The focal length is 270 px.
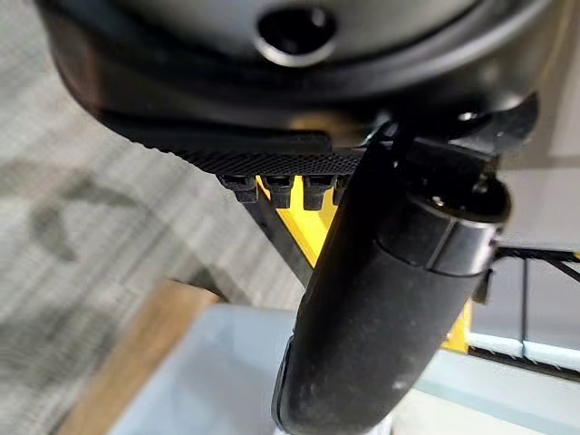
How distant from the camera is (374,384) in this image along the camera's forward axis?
0.258ft

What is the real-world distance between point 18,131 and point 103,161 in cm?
13.0

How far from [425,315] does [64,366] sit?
71.0cm

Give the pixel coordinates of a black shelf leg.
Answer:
[285, 246]

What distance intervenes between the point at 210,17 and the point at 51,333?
26.95 inches

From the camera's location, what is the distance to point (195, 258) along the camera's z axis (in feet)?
2.43

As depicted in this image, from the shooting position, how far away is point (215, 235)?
0.79 metres

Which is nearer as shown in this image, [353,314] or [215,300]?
[353,314]

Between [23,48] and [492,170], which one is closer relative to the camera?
[492,170]

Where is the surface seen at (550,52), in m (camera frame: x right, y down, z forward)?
(0.045, -0.032, 0.049)

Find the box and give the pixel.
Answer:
(208,381)

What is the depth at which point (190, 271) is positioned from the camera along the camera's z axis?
2.400 ft

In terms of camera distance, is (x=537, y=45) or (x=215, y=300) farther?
(x=215, y=300)

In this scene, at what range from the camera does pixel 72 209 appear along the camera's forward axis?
0.53m

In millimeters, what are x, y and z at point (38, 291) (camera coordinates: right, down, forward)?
(-472, 109, 492)

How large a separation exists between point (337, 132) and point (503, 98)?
0.106 ft

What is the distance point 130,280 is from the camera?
61.2cm

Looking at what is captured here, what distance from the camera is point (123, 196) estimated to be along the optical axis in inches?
23.31

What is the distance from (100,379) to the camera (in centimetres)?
49.8
